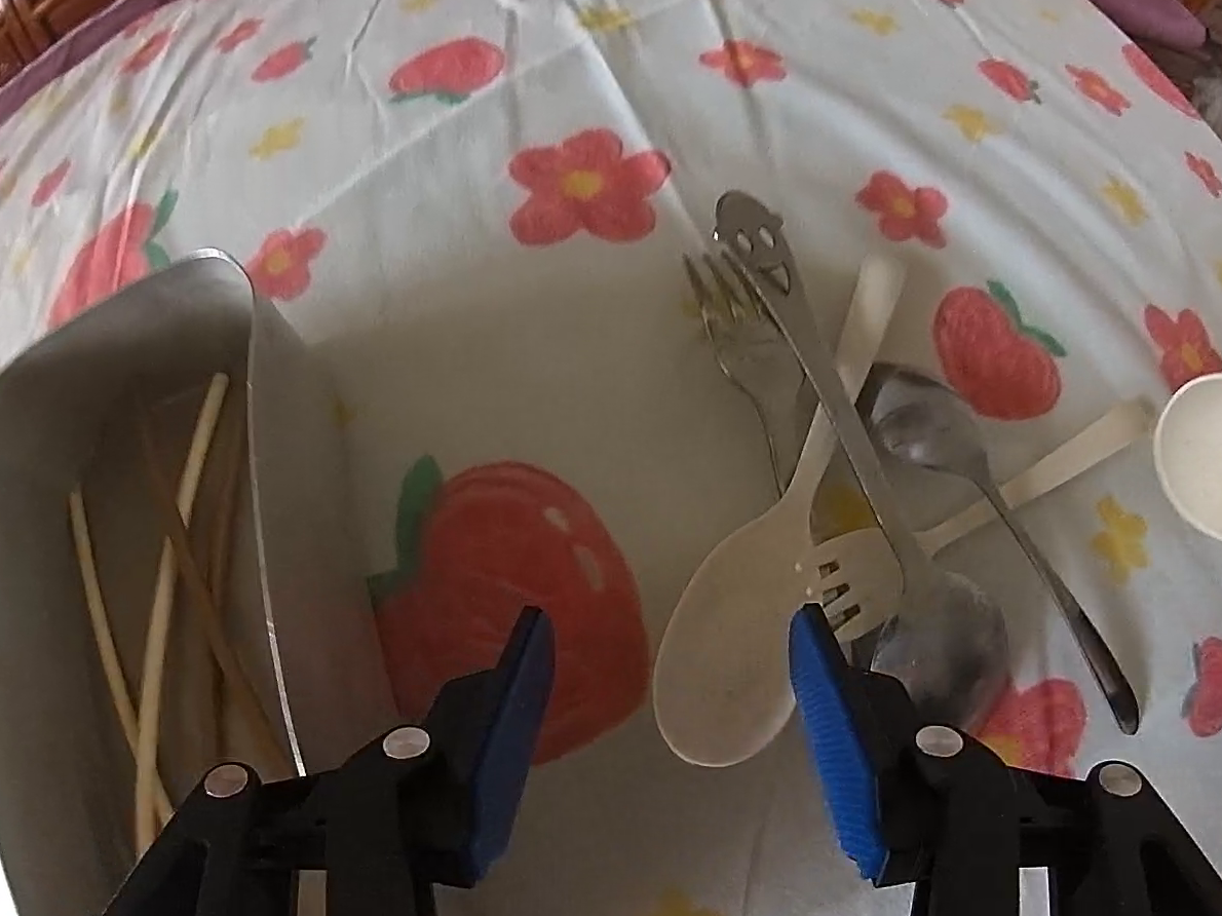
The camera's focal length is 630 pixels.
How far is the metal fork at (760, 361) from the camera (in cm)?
17.6
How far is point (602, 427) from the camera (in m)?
0.165
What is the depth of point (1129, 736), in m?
0.143
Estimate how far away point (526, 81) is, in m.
0.211
